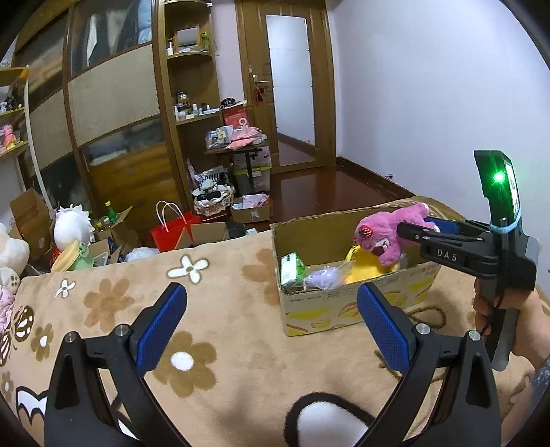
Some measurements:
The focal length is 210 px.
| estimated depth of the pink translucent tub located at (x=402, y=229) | Not visible |
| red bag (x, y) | (x=172, y=234) |
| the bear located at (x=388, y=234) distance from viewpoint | 9.3 inches |
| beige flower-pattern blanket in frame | Yes |
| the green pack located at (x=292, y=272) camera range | 11.2 inches |
